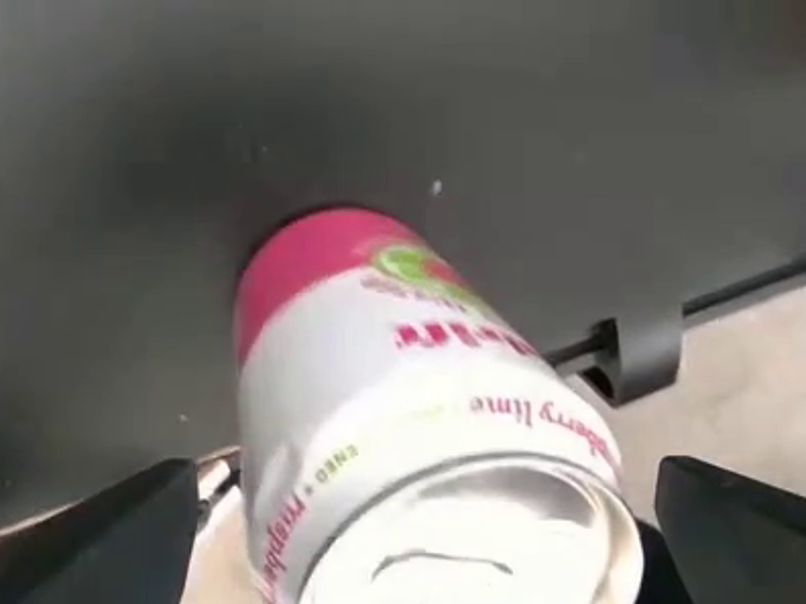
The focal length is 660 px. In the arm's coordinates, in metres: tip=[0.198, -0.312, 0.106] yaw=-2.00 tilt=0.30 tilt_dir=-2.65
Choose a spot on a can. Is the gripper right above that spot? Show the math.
Can: at (444, 546)
Going straight down, the gripper lands at: (426, 486)
Error right in the picture ~ 0.000 m
Error up in the picture ~ -0.001 m
Picture right, in the arm's axes = (cos(yaw), sin(yaw)) = (cos(-2.00), sin(-2.00)) = (-0.416, -0.909)
Picture up, in the arm's axes = (-sin(yaw), cos(yaw)) = (0.909, -0.416)
Move = error right * picture right + error up * picture up = 0.000 * (-0.416, -0.909) + (-0.001) * (0.909, -0.416) = (-0.001, 0.000) m
New position = tip + move = (0.198, -0.312) + (-0.001, 0.000) = (0.197, -0.312) m
Distance to move = sqrt((-0.001)**2 + 0.000**2) = 0.001 m
Lined up (within 0.02 m)? 0.001 < 0.02, so yes
